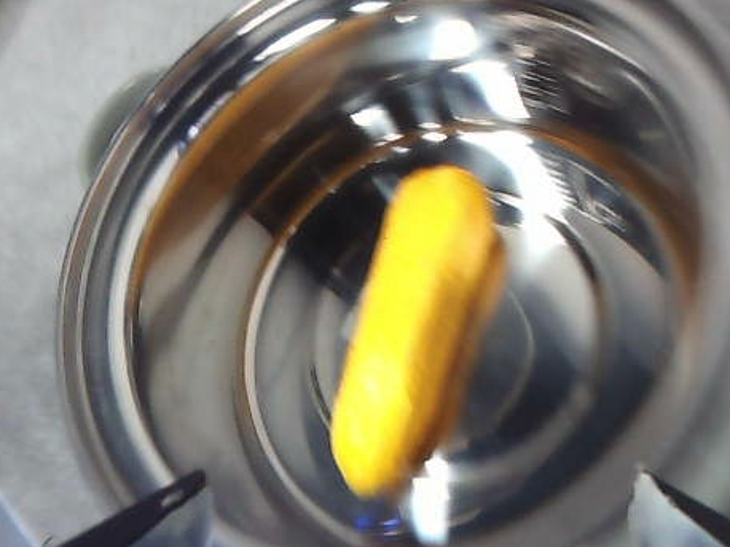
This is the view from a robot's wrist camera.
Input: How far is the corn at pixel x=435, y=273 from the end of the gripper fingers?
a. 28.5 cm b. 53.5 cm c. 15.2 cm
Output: c
